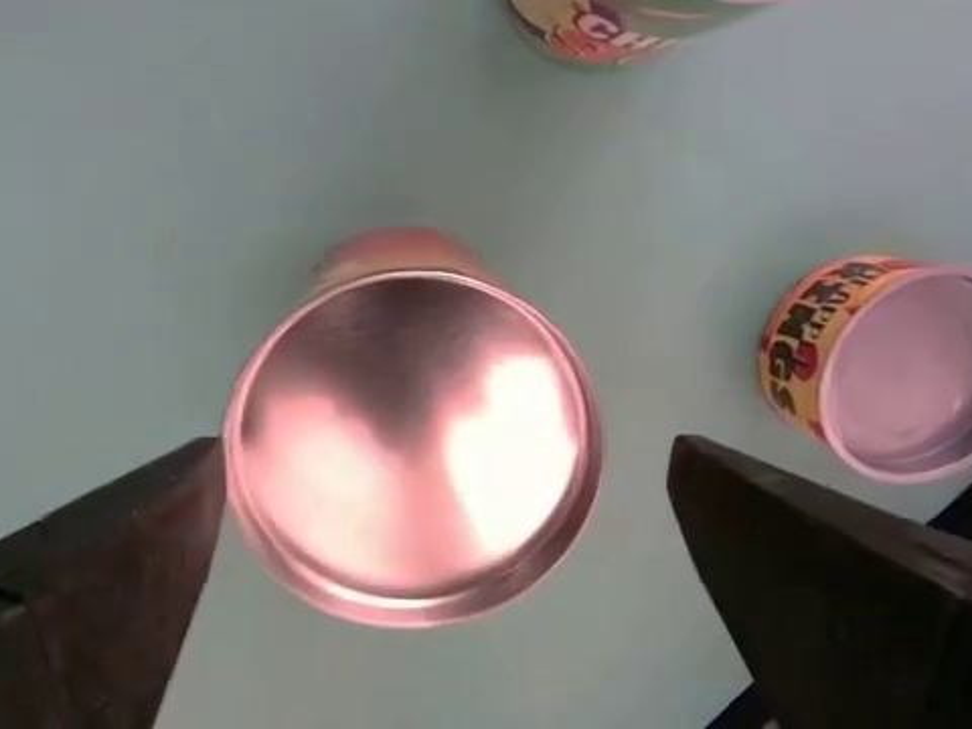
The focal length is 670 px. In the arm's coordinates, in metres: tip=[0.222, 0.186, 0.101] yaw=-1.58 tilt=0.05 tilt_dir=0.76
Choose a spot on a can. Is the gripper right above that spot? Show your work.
Can: pixel (902, 341)
Where the gripper would land: (459, 412)
Gap right in the image: about 0.133 m
Gap up in the image: about -0.003 m
Image right, in the arm's axes = (cos(yaw), sin(yaw)) = (cos(-1.58), sin(-1.58)) = (-0.009, -1.000)
Image up, in the arm's axes = (-sin(yaw), cos(yaw)) = (1.000, -0.009)
Move = gap right * image right + gap up * image up = 0.133 * (-0.009, -1.000) + (-0.003) * (1.000, -0.009) = (-0.004, -0.133) m
Goal = tip + move = (0.222, 0.186) + (-0.004, -0.133) = (0.218, 0.053) m
Length of the move = sqrt((-0.004)^2 + (-0.133)^2) = 0.133 m
Lined up (within 0.02 m)? 0.133 >= 0.02, so no
